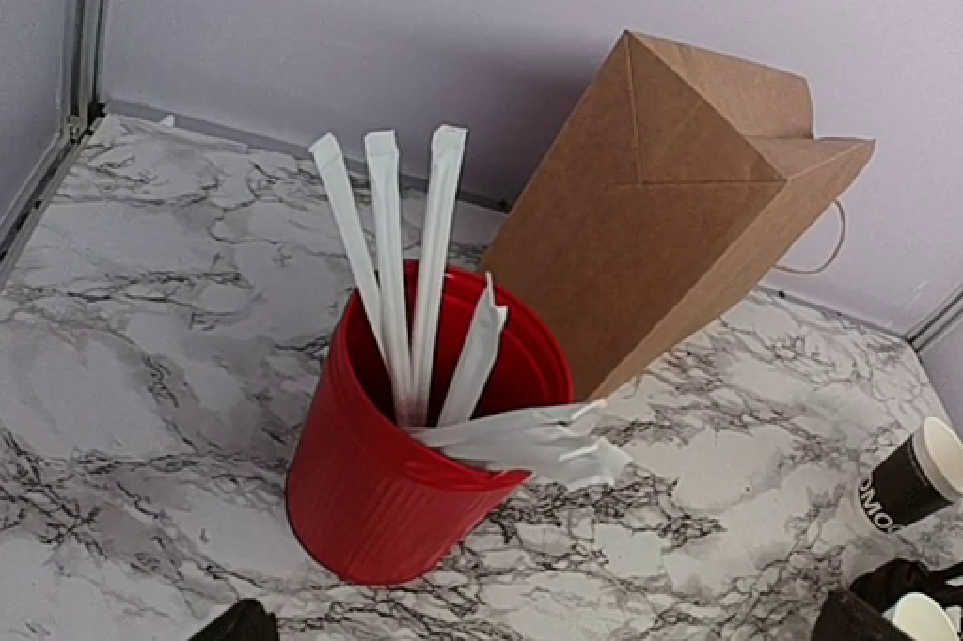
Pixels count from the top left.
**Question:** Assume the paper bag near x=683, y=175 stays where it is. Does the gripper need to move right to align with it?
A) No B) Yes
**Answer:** B)

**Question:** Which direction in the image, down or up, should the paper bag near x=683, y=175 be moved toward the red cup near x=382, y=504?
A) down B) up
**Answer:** A)

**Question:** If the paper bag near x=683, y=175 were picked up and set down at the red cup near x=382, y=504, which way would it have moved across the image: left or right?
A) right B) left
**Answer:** B)

